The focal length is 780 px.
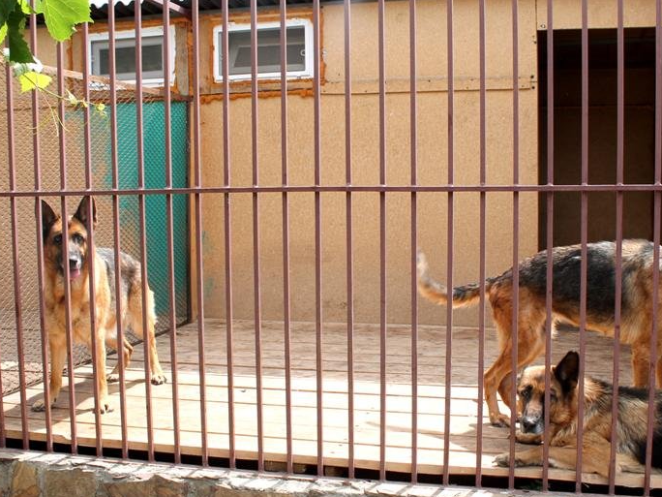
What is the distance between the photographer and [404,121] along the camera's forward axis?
813cm

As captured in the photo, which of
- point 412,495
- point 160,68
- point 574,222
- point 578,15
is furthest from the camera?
point 574,222

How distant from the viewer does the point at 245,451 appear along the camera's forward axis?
4.41 m

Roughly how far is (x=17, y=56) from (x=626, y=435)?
133 inches

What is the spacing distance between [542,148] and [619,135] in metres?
6.76

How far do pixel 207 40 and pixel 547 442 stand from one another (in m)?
6.17

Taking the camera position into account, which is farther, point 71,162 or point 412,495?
point 71,162

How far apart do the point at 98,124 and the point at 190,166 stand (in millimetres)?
1019

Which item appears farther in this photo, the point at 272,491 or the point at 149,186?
the point at 149,186

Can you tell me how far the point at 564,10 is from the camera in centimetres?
765

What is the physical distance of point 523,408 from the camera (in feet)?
13.6

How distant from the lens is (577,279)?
5033mm

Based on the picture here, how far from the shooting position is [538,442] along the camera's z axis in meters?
4.55

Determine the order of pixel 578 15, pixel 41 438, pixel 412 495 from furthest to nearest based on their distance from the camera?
1. pixel 578 15
2. pixel 41 438
3. pixel 412 495

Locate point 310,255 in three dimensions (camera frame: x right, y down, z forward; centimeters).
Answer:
(-23, 7, 859)

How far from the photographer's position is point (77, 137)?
8627mm

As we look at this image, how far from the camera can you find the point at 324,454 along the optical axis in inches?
170

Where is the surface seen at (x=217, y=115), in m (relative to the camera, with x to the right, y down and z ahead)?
(-1.25, -1.47, 8.68)

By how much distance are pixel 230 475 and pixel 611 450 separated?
2.01 m

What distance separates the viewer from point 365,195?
8330mm

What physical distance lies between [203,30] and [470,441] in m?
5.73

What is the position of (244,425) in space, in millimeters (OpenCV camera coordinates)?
(-542, 1113, 4913)

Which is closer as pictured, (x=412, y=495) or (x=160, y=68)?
(x=412, y=495)
